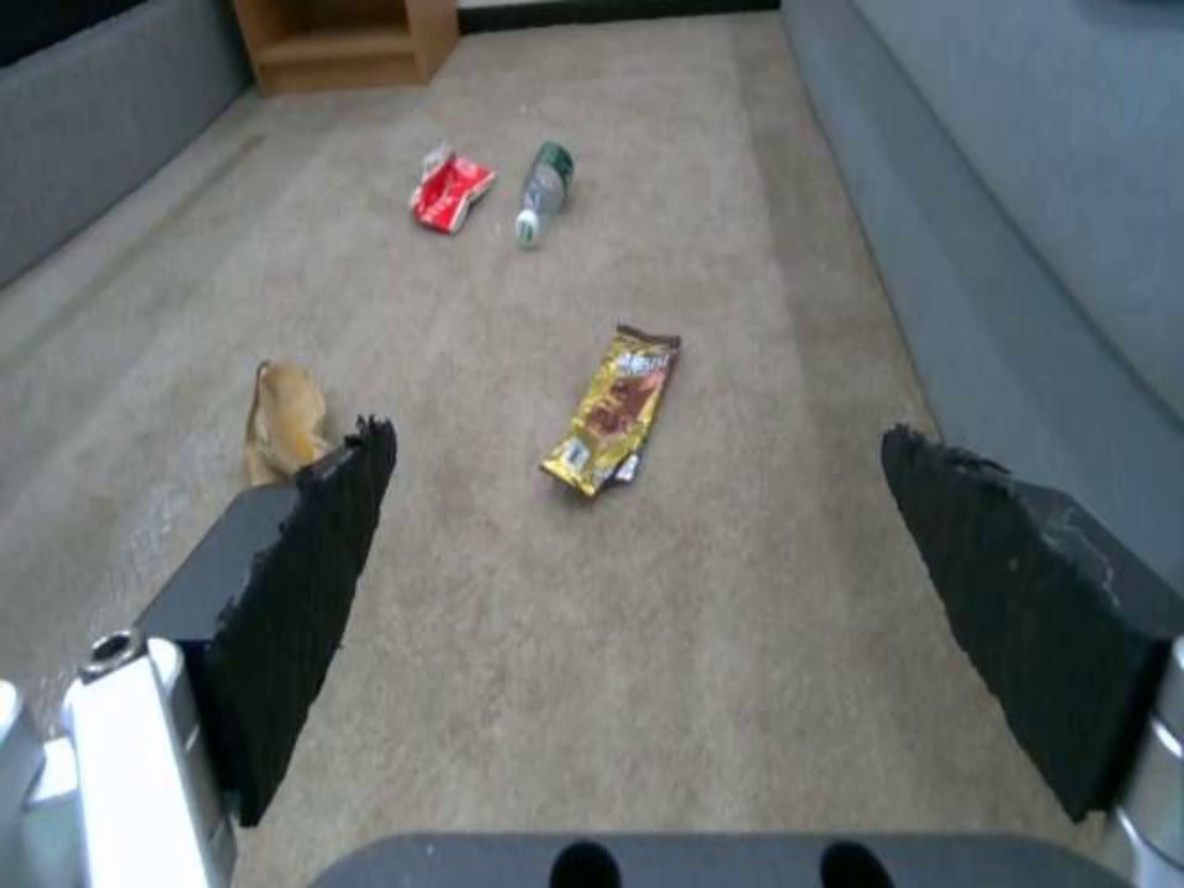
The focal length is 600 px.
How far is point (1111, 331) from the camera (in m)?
0.312
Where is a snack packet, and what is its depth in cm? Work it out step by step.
Pixel: (613, 408)
Edge pixels: (587, 392), (650, 427)
Size in pixels = √((650 − 587)² + (427 − 392)²) = 72 px
Physical size ≈ 7.4 cm
Distance = focal length × physical size / size in pixels = 600 × 7.4 / 72 = 61.7 cm
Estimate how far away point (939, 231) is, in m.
0.548
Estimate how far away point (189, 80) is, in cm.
123.7
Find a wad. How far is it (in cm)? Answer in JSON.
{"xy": [284, 416], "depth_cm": 57.4}
